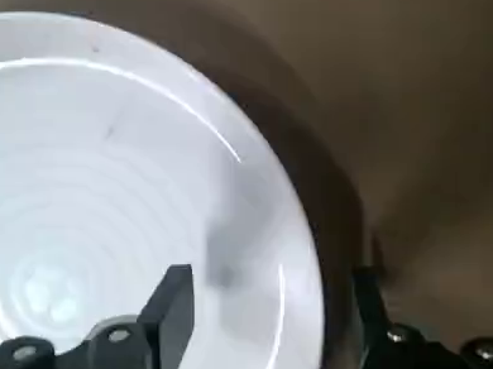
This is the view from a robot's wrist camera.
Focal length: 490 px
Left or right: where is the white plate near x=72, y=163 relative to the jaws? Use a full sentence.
The lateral correction needed for the white plate near x=72, y=163 is to the left.
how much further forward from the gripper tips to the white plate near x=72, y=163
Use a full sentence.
The approach-axis offset between the TCP and the white plate near x=72, y=163 is 1.0 centimeters.
